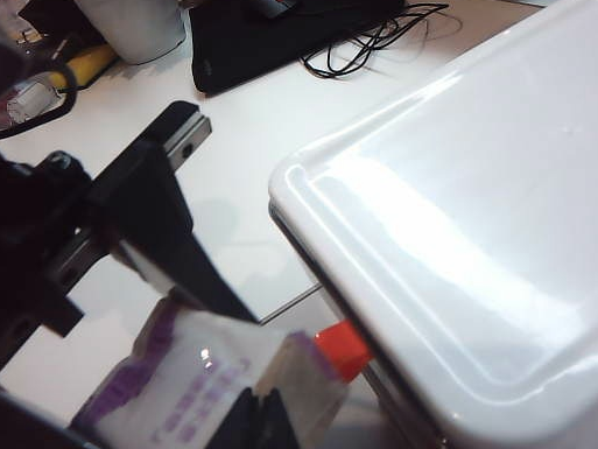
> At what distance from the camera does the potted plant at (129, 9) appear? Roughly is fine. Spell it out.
seventy-nine centimetres
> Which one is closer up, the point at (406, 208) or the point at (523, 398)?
the point at (523, 398)
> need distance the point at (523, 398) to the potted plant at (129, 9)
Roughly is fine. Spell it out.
eighty-two centimetres
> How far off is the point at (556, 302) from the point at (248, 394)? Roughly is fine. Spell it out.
seven centimetres
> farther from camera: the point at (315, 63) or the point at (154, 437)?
the point at (315, 63)
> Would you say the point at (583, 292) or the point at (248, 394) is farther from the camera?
the point at (583, 292)
